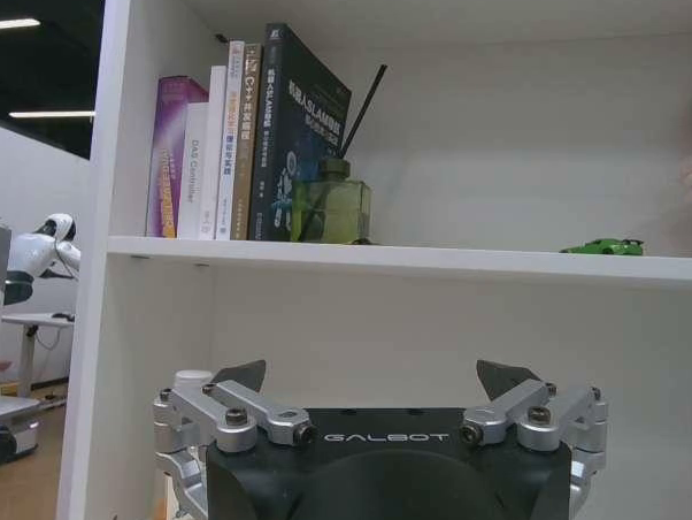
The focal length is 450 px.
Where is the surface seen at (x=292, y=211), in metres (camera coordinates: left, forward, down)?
(0.065, 0.546, -0.059)

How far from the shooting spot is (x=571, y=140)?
602 mm

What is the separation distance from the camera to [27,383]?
3.067 metres

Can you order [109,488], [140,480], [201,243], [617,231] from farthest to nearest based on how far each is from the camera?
[617,231] → [140,480] → [109,488] → [201,243]

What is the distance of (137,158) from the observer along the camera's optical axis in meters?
0.513

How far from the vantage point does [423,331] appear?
62.6 cm

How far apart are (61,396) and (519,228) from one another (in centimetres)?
385.6

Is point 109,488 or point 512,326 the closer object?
point 109,488

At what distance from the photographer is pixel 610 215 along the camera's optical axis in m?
0.585

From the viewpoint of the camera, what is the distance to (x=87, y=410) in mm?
461

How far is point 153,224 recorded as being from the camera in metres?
0.530

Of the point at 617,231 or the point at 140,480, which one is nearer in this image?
the point at 140,480

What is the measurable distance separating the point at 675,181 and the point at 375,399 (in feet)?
1.605

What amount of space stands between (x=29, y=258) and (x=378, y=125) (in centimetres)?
260.6

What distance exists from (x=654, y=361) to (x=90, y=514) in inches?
26.78

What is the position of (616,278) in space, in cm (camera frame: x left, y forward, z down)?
(-23.9, 39.3, 1.7)

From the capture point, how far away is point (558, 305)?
1.940 ft

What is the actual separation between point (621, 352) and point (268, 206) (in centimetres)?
48.1

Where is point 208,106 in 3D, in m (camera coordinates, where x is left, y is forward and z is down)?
(0.159, 0.518, -0.177)

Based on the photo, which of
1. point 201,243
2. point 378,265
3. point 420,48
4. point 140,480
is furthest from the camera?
point 420,48

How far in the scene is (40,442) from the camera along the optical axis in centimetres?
265.9

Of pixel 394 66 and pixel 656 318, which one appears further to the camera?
pixel 394 66

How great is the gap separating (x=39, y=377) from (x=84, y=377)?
13.040 feet
